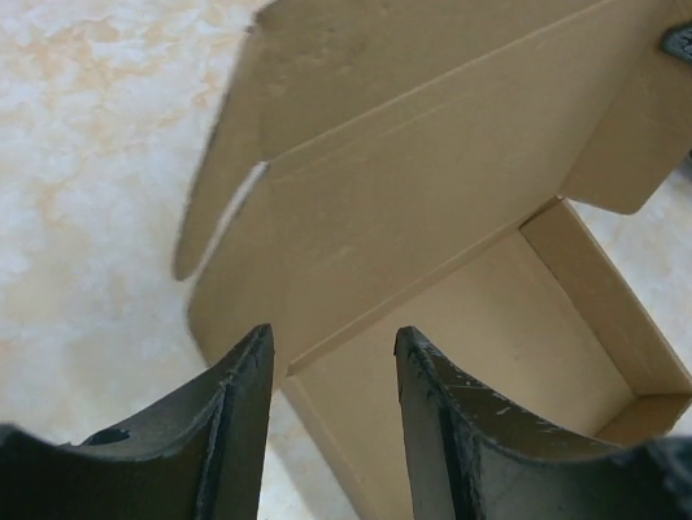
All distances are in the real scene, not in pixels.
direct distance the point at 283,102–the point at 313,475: 289 mm
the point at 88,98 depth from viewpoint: 413 mm
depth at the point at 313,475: 356 mm
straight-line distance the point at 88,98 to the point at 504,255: 381 mm
